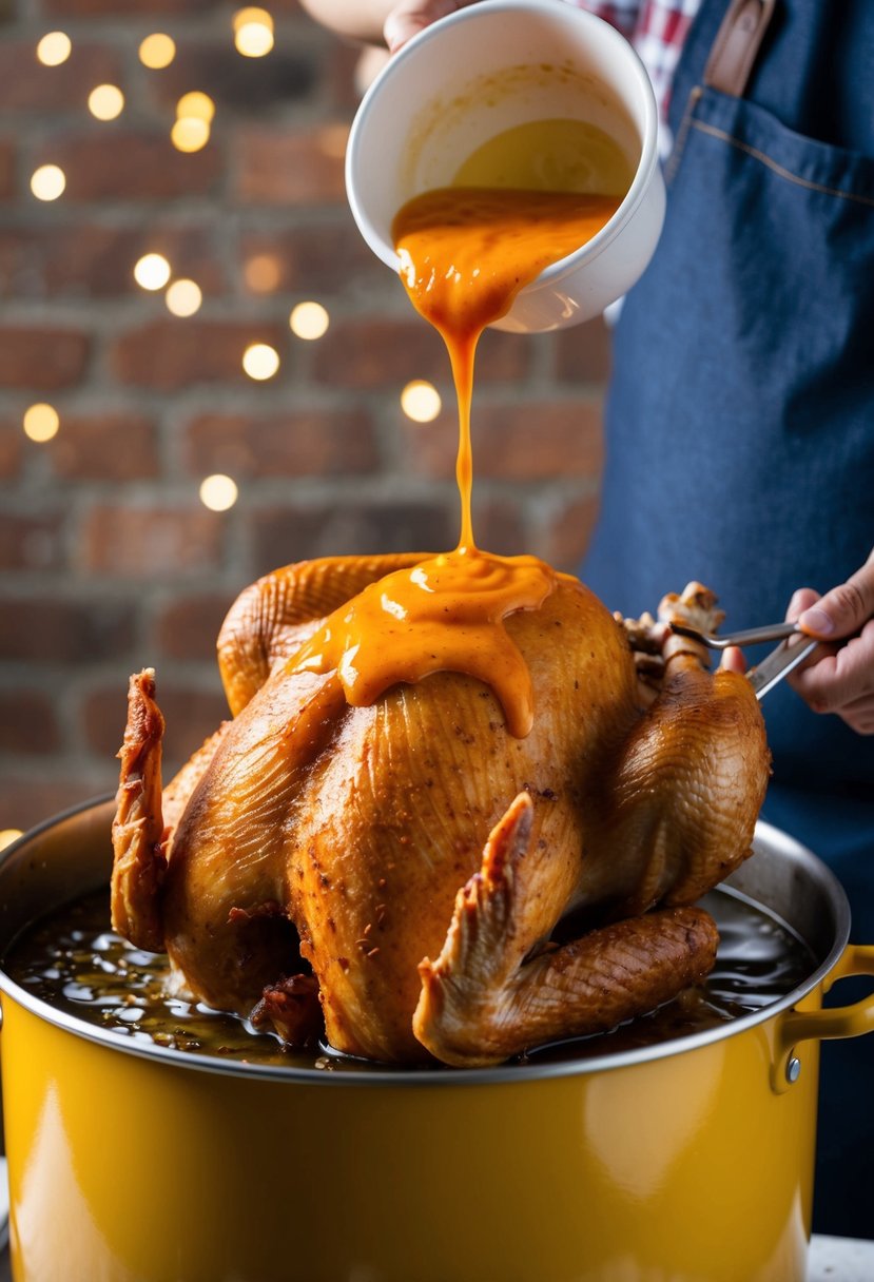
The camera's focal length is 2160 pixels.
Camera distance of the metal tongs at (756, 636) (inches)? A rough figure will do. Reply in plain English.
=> From the lens, the metal tongs at (756, 636) is about 44 in away.
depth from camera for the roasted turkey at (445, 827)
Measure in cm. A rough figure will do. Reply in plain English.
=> In camera coordinates, the roasted turkey at (445, 827) has a depth of 98 cm.
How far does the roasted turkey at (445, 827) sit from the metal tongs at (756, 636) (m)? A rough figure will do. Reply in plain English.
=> Between the metal tongs at (756, 636) and the roasted turkey at (445, 827), the distance is 0.23 m.
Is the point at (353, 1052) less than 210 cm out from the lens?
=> yes
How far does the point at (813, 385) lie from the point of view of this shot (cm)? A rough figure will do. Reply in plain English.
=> The camera sees the point at (813, 385) at a depth of 126 cm.
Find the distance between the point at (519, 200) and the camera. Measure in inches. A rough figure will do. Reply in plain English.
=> The z-distance from the camera to the point at (519, 200) is 42 in.
